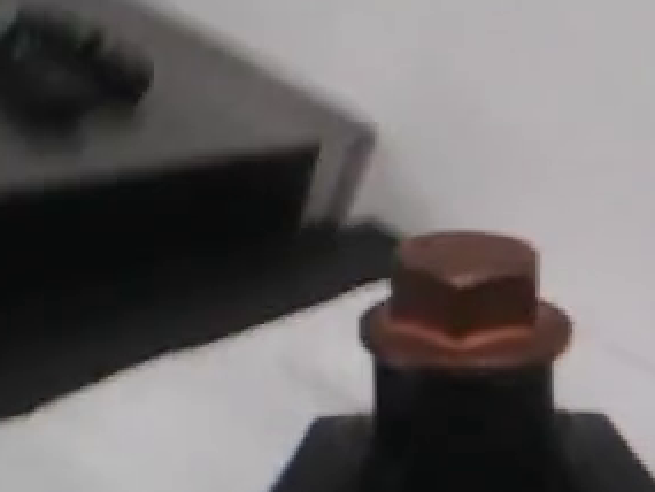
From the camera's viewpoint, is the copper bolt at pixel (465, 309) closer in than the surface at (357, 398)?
yes
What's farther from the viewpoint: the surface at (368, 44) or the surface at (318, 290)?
surface at (368, 44)
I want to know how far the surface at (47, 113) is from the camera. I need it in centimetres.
57
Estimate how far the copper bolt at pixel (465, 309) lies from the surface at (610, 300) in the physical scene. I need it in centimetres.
62
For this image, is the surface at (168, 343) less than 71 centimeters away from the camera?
yes
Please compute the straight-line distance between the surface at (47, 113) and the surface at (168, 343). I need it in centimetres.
13
